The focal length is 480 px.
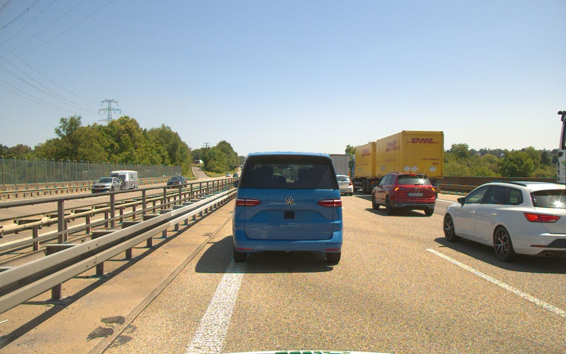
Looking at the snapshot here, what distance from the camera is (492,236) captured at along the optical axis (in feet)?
30.6

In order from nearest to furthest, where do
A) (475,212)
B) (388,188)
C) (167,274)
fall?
1. (167,274)
2. (475,212)
3. (388,188)

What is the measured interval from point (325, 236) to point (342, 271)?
0.60 m

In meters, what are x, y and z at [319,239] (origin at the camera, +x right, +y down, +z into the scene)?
(0.51, 1.00, 7.69)

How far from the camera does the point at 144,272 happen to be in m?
7.04

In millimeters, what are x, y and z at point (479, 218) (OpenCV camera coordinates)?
(3985, 873, 9881)

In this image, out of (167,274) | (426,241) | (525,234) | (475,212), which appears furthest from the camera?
(426,241)

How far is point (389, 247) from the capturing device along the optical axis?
10.2 meters

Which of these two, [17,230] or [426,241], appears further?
[426,241]

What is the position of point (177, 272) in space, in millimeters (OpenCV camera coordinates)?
(-1675, 1416, 7208)

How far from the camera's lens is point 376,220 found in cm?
1604

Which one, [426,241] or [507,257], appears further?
[426,241]

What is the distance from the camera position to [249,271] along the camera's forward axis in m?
7.55

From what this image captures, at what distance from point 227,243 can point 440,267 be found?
465 cm

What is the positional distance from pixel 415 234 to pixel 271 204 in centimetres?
607

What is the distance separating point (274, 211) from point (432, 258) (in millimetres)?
3236

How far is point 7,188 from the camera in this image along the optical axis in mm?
42824

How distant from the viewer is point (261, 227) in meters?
7.68

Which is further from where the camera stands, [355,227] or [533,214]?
[355,227]

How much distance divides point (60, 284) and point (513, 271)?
6.68 metres

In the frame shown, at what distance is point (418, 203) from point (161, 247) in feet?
38.2

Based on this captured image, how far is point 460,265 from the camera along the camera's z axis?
26.9ft

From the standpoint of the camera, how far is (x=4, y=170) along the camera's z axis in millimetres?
42642
